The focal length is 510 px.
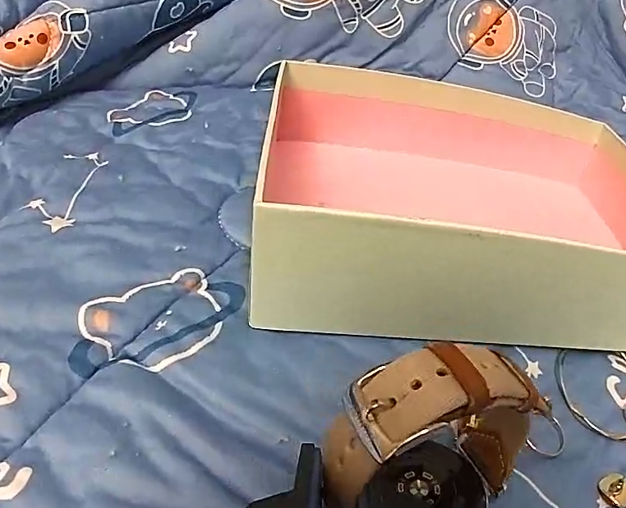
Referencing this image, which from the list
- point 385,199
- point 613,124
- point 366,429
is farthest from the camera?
point 613,124

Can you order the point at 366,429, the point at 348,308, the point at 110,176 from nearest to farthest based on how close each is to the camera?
the point at 366,429 < the point at 348,308 < the point at 110,176

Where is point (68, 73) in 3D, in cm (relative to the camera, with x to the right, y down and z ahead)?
(-15.2, -11.7, 27.5)

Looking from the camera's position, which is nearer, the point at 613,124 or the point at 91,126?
the point at 91,126

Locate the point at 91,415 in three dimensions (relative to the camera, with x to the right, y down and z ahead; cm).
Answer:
(-6.4, 4.4, 12.8)

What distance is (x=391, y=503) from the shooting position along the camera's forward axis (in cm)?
8.4

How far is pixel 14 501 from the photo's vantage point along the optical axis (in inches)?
3.97

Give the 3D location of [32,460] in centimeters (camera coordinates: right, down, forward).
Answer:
(-7.7, 5.2, 11.2)

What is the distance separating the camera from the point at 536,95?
36.3 cm

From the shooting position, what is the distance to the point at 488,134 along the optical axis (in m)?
0.279

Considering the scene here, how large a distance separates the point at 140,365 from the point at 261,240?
54 millimetres

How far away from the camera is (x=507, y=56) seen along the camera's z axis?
35.8cm

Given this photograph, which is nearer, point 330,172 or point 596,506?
point 596,506

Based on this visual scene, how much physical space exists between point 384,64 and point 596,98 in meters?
0.195

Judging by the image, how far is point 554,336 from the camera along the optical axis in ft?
0.565

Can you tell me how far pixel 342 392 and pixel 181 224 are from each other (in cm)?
10.2

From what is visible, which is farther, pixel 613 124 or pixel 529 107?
pixel 613 124

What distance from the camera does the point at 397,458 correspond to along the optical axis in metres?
0.091

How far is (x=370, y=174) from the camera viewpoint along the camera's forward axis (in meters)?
0.265

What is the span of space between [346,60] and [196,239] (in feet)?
0.701

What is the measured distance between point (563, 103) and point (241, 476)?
389mm

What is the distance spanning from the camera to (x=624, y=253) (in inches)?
5.83

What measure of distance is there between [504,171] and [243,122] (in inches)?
6.29
